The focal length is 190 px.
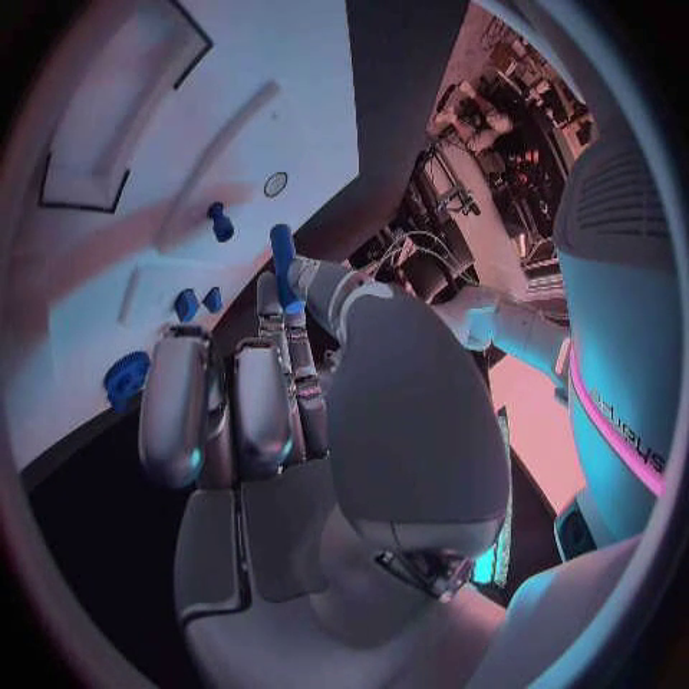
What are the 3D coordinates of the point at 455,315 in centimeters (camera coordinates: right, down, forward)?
(29.4, -5.8, 43.8)

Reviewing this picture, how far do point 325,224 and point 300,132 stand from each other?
0.604 ft

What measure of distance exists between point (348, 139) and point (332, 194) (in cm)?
7.5

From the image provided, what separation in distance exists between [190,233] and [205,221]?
1.3 cm

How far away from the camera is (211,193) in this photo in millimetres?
94

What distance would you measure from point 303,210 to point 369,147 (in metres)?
0.097

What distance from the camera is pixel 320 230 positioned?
0.962 feet

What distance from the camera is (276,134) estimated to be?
3.72 inches

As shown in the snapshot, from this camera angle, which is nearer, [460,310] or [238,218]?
[238,218]

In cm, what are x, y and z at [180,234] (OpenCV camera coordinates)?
(-11.1, -6.0, 9.8)

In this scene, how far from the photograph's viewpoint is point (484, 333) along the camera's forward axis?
1.374 feet

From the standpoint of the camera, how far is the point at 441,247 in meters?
0.520

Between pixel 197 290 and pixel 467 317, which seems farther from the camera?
pixel 467 317

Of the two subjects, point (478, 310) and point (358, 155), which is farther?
point (478, 310)

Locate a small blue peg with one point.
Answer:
(283, 264)

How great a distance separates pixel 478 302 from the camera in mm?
416

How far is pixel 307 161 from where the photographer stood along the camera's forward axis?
138 millimetres

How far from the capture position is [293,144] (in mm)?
111
